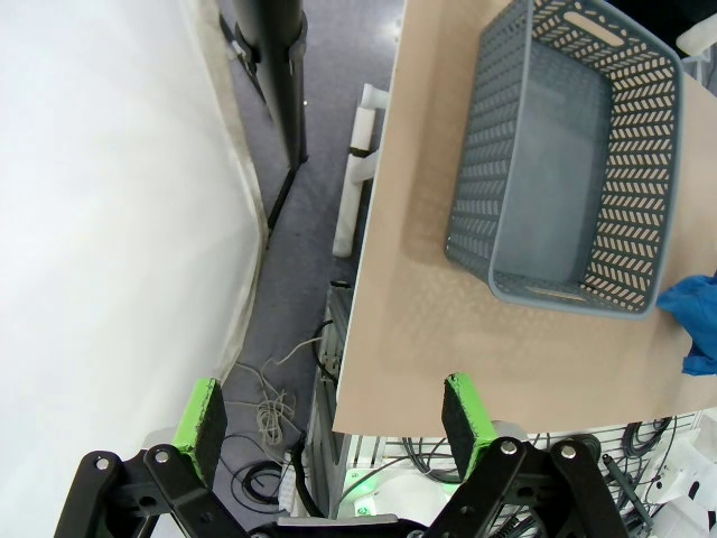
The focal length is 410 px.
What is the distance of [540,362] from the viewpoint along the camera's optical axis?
485mm

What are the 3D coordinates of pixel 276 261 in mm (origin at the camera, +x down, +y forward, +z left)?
(-33, 1293, 262)

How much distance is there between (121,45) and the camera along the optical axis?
0.46 meters

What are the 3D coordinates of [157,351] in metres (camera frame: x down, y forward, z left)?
(0.115, 0.532, 0.290)

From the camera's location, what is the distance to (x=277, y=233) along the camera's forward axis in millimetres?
1276

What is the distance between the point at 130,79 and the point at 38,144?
284 mm

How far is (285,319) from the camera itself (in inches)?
52.59

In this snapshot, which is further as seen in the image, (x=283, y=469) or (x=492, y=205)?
(x=283, y=469)

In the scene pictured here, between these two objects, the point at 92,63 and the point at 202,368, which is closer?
the point at 92,63

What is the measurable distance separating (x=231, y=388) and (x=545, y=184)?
4.045 ft

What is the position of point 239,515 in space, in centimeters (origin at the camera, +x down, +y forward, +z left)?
(101.9, 144.3, 49.6)

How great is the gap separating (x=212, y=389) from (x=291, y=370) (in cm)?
128.9

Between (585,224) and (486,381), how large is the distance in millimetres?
233

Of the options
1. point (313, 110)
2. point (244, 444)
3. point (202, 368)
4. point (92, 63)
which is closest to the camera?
point (92, 63)

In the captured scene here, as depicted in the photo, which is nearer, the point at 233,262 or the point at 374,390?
the point at 374,390

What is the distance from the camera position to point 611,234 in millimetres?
426

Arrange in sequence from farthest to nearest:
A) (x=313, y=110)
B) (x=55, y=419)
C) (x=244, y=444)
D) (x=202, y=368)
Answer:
1. (x=244, y=444)
2. (x=313, y=110)
3. (x=202, y=368)
4. (x=55, y=419)

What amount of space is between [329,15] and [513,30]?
108.9 centimetres

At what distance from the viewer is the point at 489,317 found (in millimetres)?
459

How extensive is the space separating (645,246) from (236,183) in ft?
3.24

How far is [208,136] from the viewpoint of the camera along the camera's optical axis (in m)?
0.88

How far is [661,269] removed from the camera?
0.35 m

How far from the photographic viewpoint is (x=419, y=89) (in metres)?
0.40
